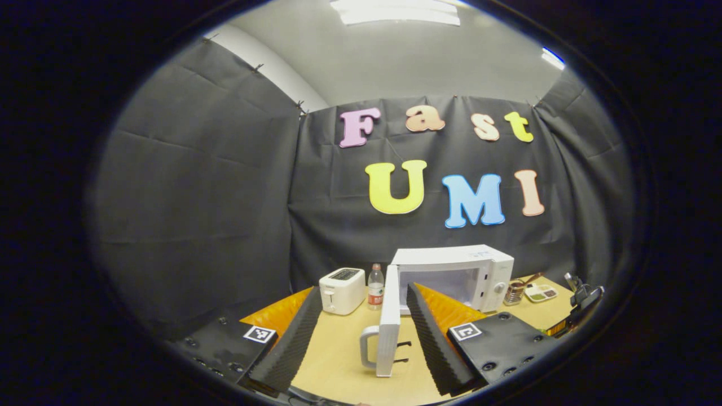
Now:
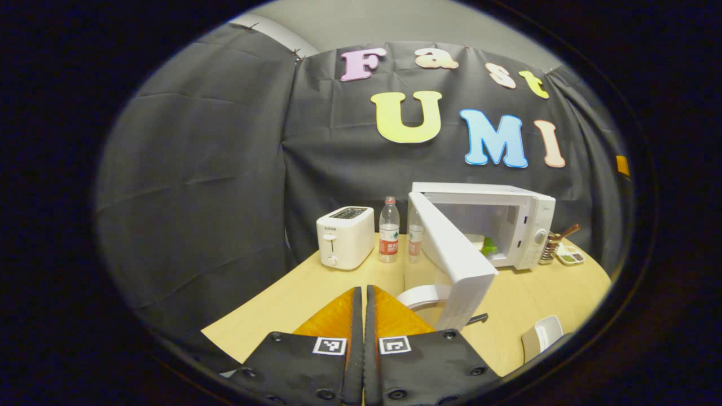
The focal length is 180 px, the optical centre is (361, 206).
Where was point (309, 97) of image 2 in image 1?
[312, 162]
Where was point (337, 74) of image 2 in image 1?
[336, 138]
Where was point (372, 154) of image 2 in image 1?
[366, 221]
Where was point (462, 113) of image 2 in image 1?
[445, 180]
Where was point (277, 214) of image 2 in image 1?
[284, 267]
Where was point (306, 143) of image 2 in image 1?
[310, 208]
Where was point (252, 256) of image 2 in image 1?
[262, 301]
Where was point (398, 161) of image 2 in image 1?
[387, 228]
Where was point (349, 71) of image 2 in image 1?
[347, 137]
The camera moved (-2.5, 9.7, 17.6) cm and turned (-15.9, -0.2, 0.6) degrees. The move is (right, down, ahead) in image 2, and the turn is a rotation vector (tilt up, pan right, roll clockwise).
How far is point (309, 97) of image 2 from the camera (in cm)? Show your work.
Same point in image 1: (312, 162)
Lens distortion: too large to triangulate
Depth by eye ≈ 82.7 cm
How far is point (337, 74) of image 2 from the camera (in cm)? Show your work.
Same point in image 1: (336, 138)
Lens distortion: too large to triangulate
Depth by eye ≈ 80.4 cm
